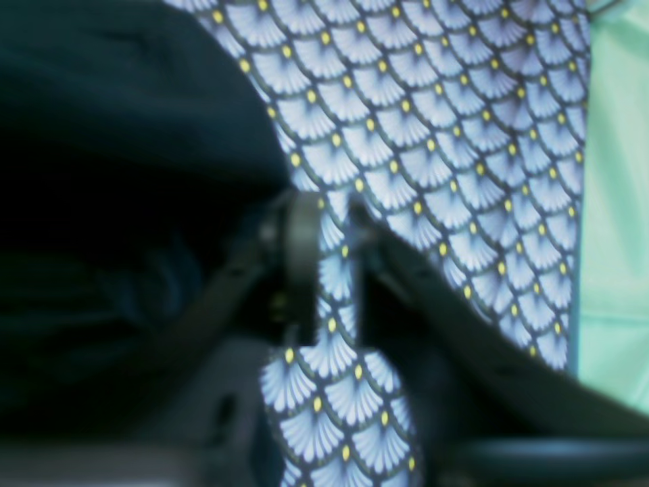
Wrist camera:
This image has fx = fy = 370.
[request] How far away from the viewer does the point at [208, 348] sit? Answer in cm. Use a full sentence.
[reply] The point at [208, 348] appears at a camera distance of 6.3 cm.
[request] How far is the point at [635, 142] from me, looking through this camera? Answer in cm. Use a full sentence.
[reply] Measured from the camera, the point at [635, 142] is 29.3 cm away.
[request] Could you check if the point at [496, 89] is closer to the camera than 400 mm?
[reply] yes
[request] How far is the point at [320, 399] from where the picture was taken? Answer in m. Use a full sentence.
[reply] The point at [320, 399] appears at a camera distance of 0.186 m.
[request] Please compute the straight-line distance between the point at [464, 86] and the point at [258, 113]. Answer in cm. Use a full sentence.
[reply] Measured in 3D, the distance from the point at [464, 86] to the point at [258, 113] is 16.5 cm.
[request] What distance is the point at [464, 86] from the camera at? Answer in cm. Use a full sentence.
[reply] The point at [464, 86] appears at a camera distance of 23.9 cm.
